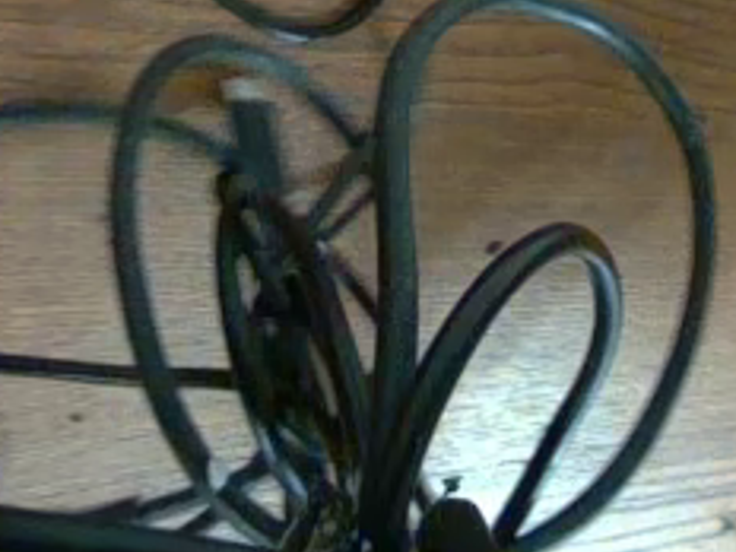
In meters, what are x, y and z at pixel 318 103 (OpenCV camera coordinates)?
(-0.012, -0.044, 0.256)

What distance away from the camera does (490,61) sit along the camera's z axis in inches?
10.90

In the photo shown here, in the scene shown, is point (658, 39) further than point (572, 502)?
No

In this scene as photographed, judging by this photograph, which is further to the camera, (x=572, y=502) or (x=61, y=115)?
(x=572, y=502)

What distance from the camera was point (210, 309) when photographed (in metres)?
0.264

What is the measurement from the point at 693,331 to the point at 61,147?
0.215 meters

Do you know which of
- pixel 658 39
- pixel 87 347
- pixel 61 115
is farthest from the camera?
pixel 658 39

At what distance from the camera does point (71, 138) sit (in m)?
0.231

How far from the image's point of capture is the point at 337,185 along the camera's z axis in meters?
0.265

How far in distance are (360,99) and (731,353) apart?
7.42 inches

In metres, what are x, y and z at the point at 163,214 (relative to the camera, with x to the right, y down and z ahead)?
(-0.049, -0.015, 0.248)

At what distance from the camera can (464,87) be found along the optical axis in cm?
27.6

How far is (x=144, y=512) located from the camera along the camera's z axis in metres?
0.276

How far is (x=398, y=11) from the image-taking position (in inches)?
10.13

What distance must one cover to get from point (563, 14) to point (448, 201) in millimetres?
61

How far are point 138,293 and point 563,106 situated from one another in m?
0.131

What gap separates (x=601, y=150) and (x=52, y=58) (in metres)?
0.163

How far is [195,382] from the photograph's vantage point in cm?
26.7

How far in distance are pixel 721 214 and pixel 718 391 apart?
0.072 m

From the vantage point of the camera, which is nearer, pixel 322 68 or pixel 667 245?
pixel 322 68

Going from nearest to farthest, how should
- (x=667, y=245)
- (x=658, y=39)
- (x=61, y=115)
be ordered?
(x=61, y=115), (x=658, y=39), (x=667, y=245)

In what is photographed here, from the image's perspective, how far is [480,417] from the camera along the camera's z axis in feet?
1.059

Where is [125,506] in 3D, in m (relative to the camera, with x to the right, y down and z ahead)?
(-0.062, 0.058, 0.272)
